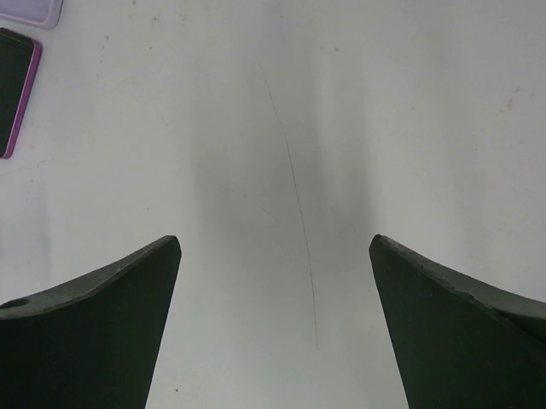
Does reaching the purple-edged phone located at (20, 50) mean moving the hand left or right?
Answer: left
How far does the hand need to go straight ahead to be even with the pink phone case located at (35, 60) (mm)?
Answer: 294
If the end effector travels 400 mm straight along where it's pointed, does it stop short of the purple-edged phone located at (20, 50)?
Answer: No
